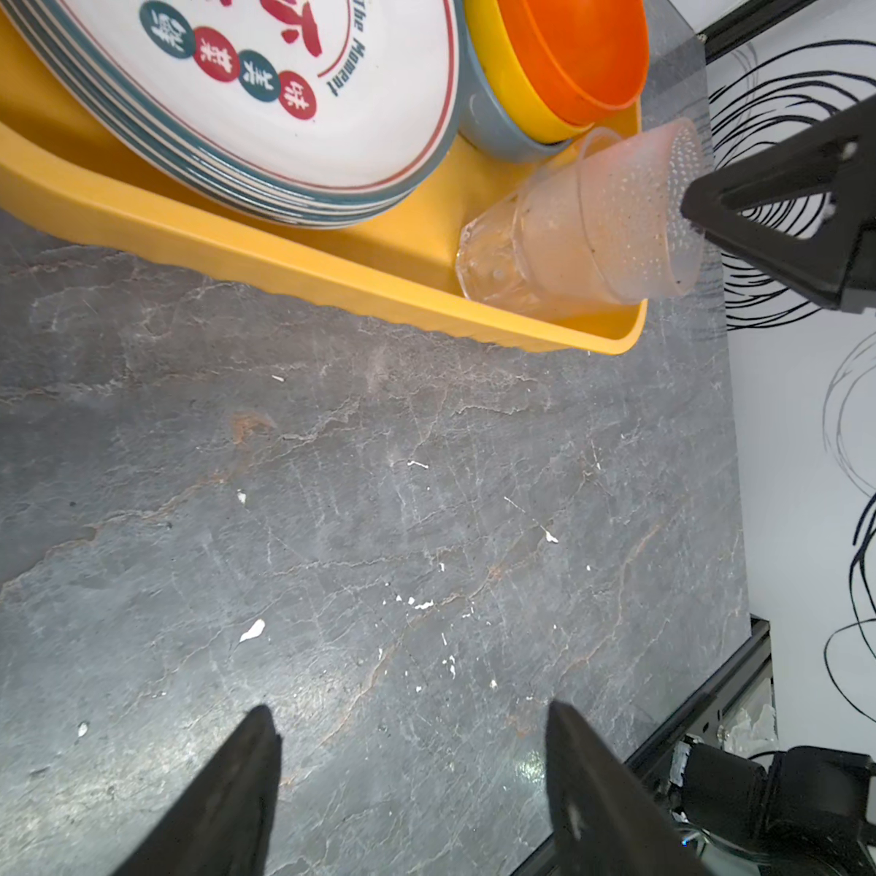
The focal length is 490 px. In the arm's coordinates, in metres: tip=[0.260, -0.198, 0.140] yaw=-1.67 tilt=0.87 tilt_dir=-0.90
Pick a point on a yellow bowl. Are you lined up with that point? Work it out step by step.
Yellow bowl: pixel (544, 125)
Where the gripper would land if lowered straight down: (189, 607)
Gap right in the image ≈ 0.159 m
Gap up in the image ≈ 0.233 m
Image right, in the arm's axes = (cos(yaw), sin(yaw)) = (cos(-1.67), sin(-1.67)) = (-0.099, -0.995)
Image up, in the arm's axes = (-sin(yaw), cos(yaw)) = (0.995, -0.099)
Move = gap right · image right + gap up · image up = 0.159 · (-0.099, -0.995) + 0.233 · (0.995, -0.099) = (0.216, -0.181) m
Target = tip + move = (0.260, -0.198) + (0.216, -0.181) = (0.476, -0.379) m
Distance to move = √(0.216² + (-0.181)²) = 0.282 m
Lined up (within 0.02 m)? 0.282 ≥ 0.02, so no
